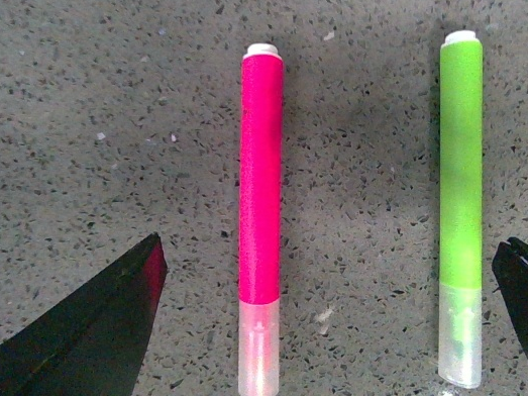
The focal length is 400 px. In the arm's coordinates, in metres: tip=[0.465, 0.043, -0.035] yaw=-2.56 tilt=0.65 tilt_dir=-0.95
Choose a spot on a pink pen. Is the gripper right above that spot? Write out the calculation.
Pink pen: at (262, 67)
Where the gripper would land: (312, 233)
Gap right in the image ≈ -0.019 m
Gap up in the image ≈ 0.063 m
Image right, in the arm's axes = (cos(yaw), sin(yaw)) = (cos(-2.56), sin(-2.56)) = (-0.836, -0.549)
Image up, in the arm's axes = (-sin(yaw), cos(yaw)) = (0.549, -0.836)
Move = gap right × image right + gap up × image up = -0.019 × (-0.836, -0.549) + 0.063 × (0.549, -0.836) = (0.050, -0.042) m
Goal = tip + move = (0.465, 0.043) + (0.050, -0.042) = (0.515, 0.001) m
Distance to move = √(0.050² + (-0.042)²) = 0.065 m
Lined up (within 0.02 m)? 0.065 ≥ 0.02, so no
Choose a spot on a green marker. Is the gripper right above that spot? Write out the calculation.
Green marker: at (460, 219)
Where the gripper would land: (312, 233)
Gap right in the image ≈ 0.055 m
Gap up in the image ≈ 0.007 m
Image right, in the arm's axes = (cos(yaw), sin(yaw)) = (cos(-2.56), sin(-2.56)) = (-0.836, -0.549)
Image up, in the arm's axes = (-sin(yaw), cos(yaw)) = (0.549, -0.836)
Move = gap right × image right + gap up × image up = 0.055 × (-0.836, -0.549) + 0.007 × (0.549, -0.836) = (-0.042, -0.036) m
Goal = tip + move = (0.465, 0.043) + (-0.042, -0.036) = (0.423, 0.007) m
Distance to move = √((-0.042)² + (-0.036)²) = 0.055 m
Lined up (within 0.02 m)? 0.055 ≥ 0.02, so no
